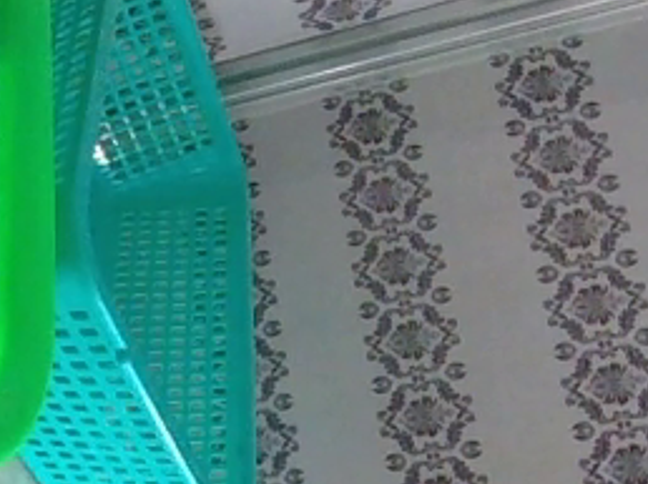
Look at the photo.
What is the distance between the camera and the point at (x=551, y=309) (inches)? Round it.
30 in
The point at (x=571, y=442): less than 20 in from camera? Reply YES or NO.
NO
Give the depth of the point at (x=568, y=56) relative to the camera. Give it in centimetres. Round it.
82 cm
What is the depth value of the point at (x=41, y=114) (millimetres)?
364 mm
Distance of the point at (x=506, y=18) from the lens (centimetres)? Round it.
81 cm
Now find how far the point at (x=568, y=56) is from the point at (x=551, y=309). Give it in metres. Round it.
0.20 m
